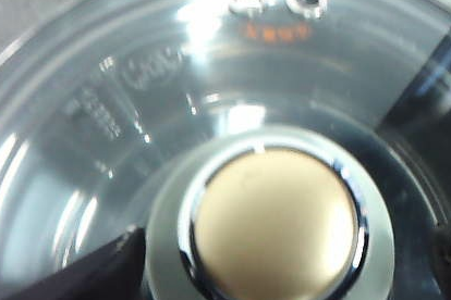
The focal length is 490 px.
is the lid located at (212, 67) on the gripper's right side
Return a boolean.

False

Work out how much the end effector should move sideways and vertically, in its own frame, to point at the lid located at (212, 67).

3.6 cm left, 2.4 cm up

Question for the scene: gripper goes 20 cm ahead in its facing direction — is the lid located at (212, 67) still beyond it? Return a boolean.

False

